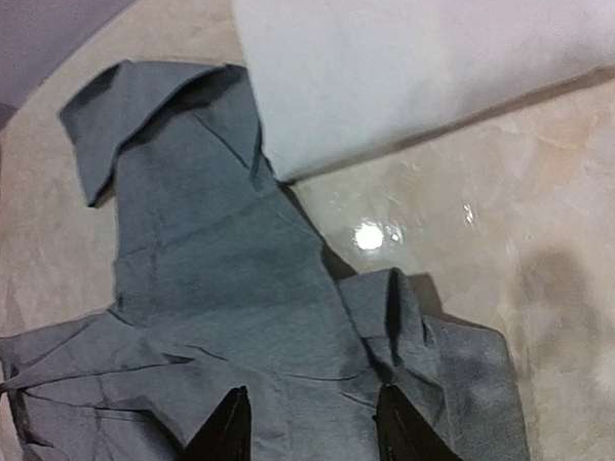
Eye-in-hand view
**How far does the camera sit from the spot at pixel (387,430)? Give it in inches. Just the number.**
3.2

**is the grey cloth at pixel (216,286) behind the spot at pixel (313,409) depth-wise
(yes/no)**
Yes

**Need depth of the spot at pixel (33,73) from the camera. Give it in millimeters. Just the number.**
411

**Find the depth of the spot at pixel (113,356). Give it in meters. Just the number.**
0.252

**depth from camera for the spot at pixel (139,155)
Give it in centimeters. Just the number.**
24.9

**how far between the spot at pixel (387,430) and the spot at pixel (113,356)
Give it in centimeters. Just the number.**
25.8

